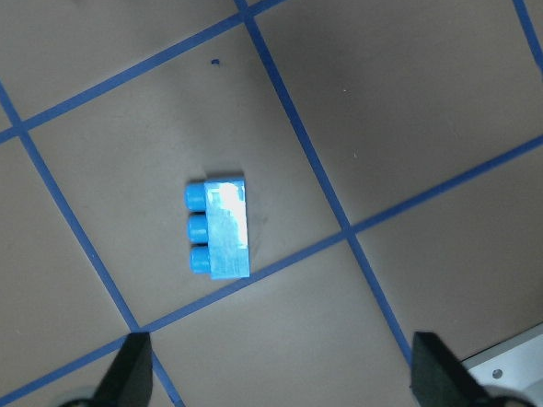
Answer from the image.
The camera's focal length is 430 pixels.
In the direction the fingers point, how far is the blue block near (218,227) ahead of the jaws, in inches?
9 in from the fingertips.
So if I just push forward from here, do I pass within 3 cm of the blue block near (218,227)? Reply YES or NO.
NO
